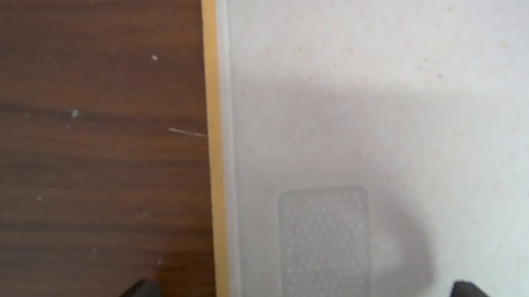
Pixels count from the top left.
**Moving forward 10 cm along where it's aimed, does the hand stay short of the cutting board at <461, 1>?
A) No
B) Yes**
A)

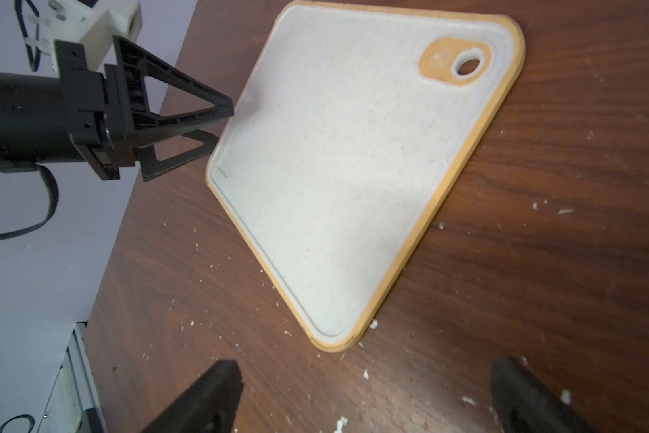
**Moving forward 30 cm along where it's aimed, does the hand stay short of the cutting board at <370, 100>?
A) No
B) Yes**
A)

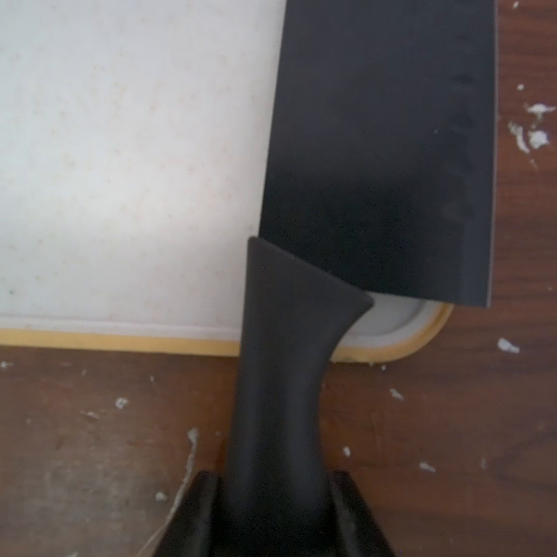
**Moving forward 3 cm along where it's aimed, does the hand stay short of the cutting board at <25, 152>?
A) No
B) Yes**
B)

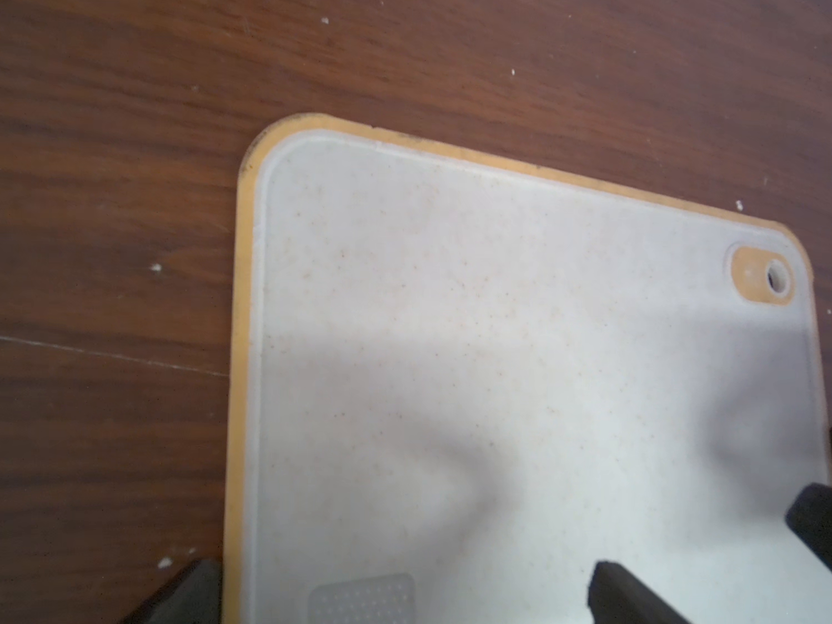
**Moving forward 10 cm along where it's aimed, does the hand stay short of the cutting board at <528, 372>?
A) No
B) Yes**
A)

